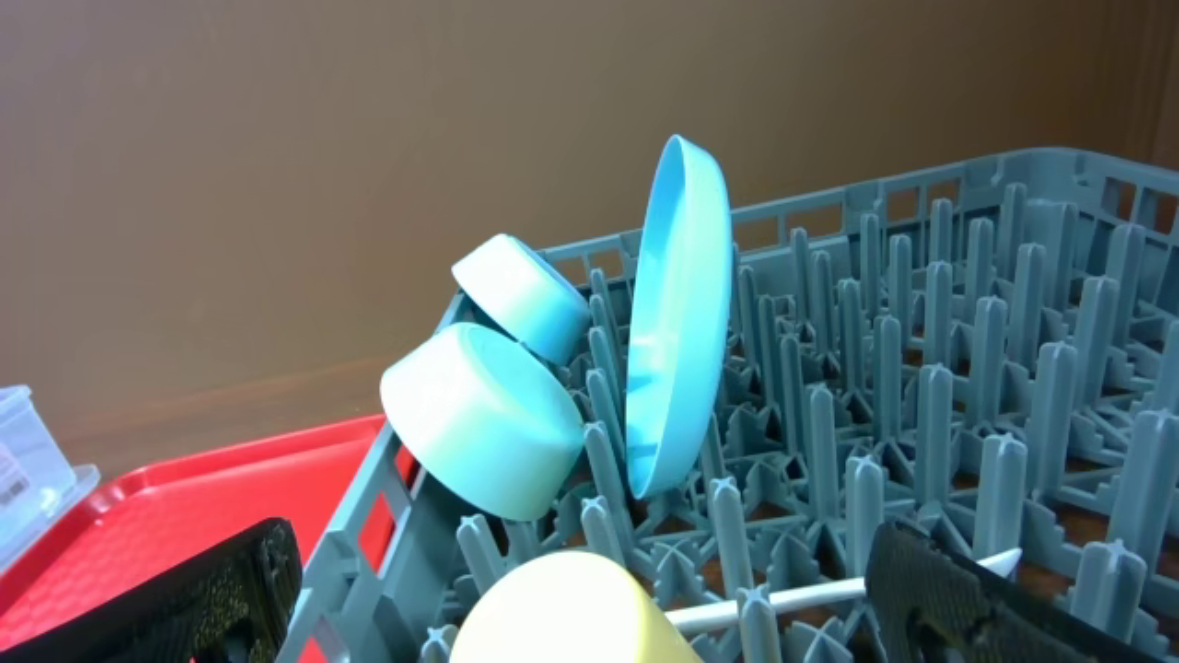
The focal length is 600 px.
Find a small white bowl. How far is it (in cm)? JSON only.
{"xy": [481, 411], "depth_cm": 28.4}
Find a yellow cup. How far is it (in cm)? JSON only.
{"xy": [566, 610], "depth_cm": 16.1}
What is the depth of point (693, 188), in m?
0.252
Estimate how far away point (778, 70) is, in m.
0.539
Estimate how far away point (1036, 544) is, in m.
0.267
